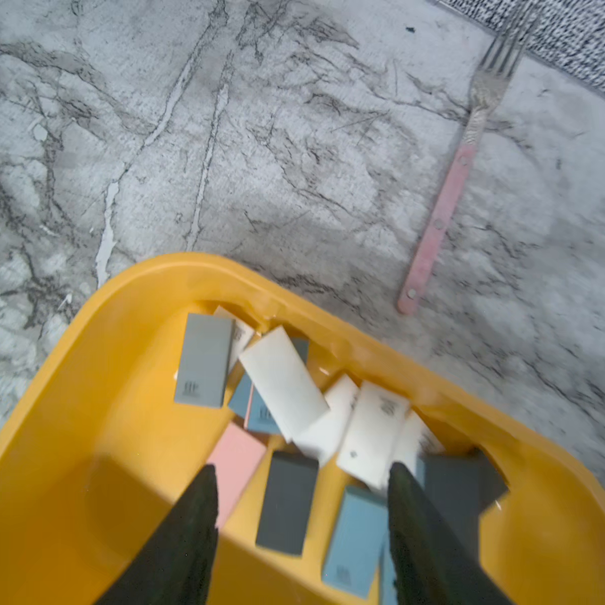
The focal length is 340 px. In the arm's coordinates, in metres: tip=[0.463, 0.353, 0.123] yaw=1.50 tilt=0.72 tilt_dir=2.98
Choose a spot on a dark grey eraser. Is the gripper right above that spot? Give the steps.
Dark grey eraser: pixel (287, 503)
Going straight down, the gripper lands at: (294, 440)
Gap right in the picture ≈ -0.003 m
Gap up in the picture ≈ -0.027 m
Picture right, in the arm's axes = (cos(yaw), sin(yaw)) = (cos(1.50), sin(1.50)) = (0.071, 0.997)
Picture up, in the arm's axes = (-sin(yaw), cos(yaw)) = (-0.997, 0.071)
Move = gap right × picture right + gap up × picture up = -0.003 × (0.071, 0.997) + (-0.027) × (-0.997, 0.071) = (0.027, -0.005) m
Goal = tip + move = (0.463, 0.353) + (0.027, -0.005) = (0.490, 0.348) m
Length of the move = √(0.027² + (-0.005)²) = 0.027 m
Lined up (within 0.02 m)? 0.027 ≥ 0.02, so no
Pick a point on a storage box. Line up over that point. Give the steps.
Storage box: pixel (32, 497)
Going straight down, the gripper lands at: (294, 440)
Gap right in the picture ≈ -0.116 m
Gap up in the picture ≈ -0.018 m
Picture right, in the arm's axes = (cos(yaw), sin(yaw)) = (cos(1.50), sin(1.50)) = (0.071, 0.997)
Picture up, in the arm's axes = (-sin(yaw), cos(yaw)) = (-0.997, 0.071)
Move = gap right × picture right + gap up × picture up = -0.116 × (0.071, 0.997) + (-0.018) × (-0.997, 0.071) = (0.010, -0.117) m
Goal = tip + move = (0.463, 0.353) + (0.010, -0.117) = (0.473, 0.236) m
Length of the move = √(0.010² + (-0.117)²) = 0.117 m
Lined up before the move (within 0.02 m)? 0.117 ≥ 0.02, so no
